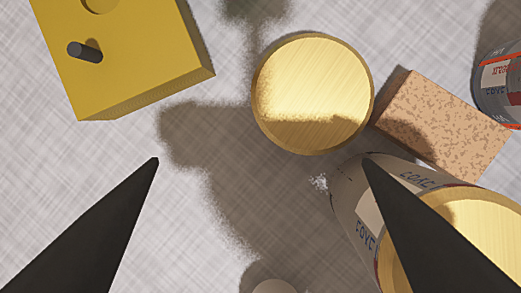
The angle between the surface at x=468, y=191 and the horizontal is 47°.
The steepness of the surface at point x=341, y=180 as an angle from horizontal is 90°.
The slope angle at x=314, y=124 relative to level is 0°.
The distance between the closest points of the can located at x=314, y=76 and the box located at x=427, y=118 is 0.6 cm.
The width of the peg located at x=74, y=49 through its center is 1.0 cm.
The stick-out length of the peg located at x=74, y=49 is 2.3 cm.
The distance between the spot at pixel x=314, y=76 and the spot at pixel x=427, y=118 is 8.2 cm.
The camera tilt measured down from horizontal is 83°.
